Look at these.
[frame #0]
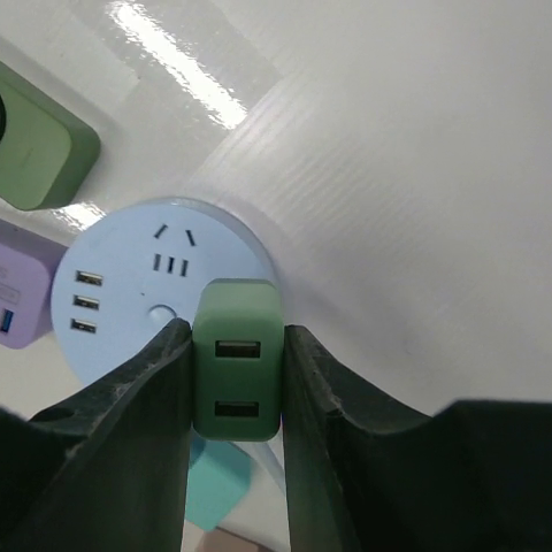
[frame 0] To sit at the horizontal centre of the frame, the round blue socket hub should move right.
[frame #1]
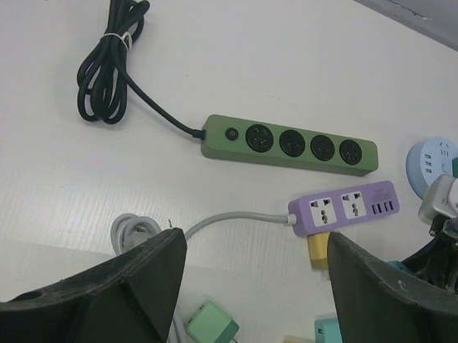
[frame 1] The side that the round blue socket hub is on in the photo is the right.
